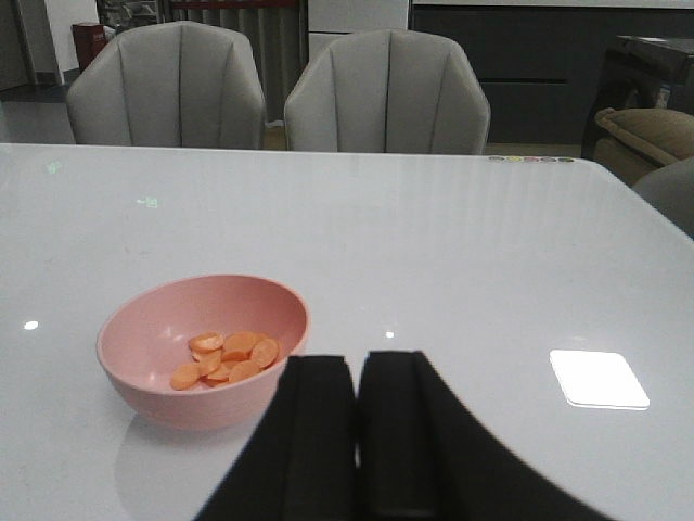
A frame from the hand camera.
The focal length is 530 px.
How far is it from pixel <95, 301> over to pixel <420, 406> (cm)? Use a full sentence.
The estimated distance from pixel <420, 406> to pixel <95, 301> is 46.3 centimeters.
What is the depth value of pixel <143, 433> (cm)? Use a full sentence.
The depth of pixel <143, 433> is 34.7 centimeters.
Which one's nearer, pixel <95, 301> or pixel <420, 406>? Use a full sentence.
Comparing pixel <95, 301> and pixel <420, 406>, the smaller distance from the camera belongs to pixel <420, 406>.
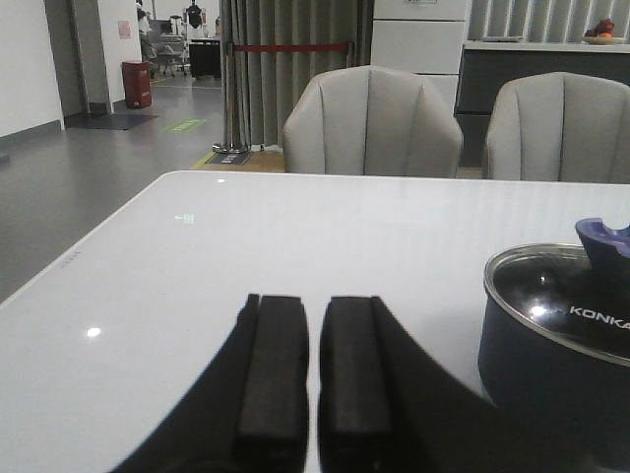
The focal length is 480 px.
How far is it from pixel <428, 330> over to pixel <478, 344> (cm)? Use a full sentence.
The estimated distance from pixel <478, 344> to pixel <428, 330> is 4.5 centimeters.
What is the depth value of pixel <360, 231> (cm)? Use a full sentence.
The depth of pixel <360, 231> is 67.2 centimeters.
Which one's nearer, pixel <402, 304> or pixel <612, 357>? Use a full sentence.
Comparing pixel <402, 304> and pixel <612, 357>, the smaller distance from the camera belongs to pixel <612, 357>.
